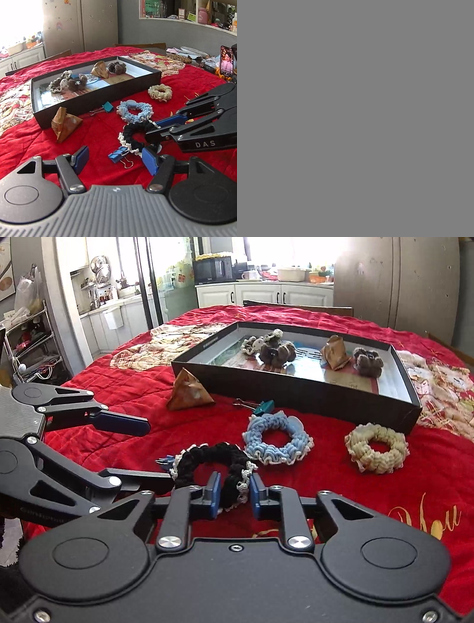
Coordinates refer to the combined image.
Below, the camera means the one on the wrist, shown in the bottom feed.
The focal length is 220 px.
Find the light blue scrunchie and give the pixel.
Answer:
(277, 442)

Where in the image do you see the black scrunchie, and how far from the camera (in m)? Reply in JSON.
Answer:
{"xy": [218, 464], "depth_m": 0.164}

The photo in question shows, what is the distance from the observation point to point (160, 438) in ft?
0.761

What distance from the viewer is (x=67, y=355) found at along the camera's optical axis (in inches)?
43.83

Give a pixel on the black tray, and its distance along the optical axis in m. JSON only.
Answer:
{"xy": [296, 387], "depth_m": 0.232}

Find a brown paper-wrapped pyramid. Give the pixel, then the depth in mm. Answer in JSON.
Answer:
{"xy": [190, 391], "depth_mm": 256}

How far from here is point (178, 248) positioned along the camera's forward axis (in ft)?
5.654

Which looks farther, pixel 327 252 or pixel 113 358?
pixel 327 252

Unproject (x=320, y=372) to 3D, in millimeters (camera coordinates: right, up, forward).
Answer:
(127, 77, 307)

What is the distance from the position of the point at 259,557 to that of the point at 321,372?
0.305 m

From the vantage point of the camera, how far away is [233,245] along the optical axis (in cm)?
181.8

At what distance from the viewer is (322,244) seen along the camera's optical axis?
4.876 feet

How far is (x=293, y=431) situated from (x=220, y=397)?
0.113m

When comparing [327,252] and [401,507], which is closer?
[401,507]

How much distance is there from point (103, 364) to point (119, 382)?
13.4cm

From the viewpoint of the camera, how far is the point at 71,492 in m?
0.089

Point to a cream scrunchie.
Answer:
(376, 447)

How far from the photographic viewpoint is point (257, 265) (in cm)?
179.7

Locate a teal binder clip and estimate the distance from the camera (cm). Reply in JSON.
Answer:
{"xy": [264, 407], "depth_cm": 24.8}

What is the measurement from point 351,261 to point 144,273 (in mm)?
1655

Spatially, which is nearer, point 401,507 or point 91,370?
point 401,507

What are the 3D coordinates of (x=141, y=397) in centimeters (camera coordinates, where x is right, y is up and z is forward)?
(-14.0, 3.8, 30.6)

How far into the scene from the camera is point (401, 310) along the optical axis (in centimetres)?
97.8
